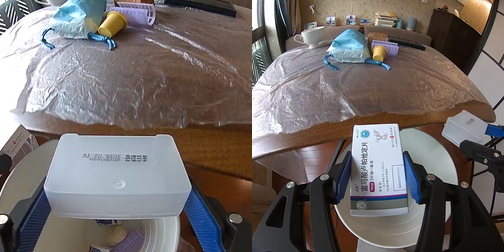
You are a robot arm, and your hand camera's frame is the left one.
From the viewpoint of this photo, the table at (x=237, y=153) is 14.3 cm away.
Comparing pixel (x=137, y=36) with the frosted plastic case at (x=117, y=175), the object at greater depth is pixel (x=137, y=36).
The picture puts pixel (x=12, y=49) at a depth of 32.7 cm.
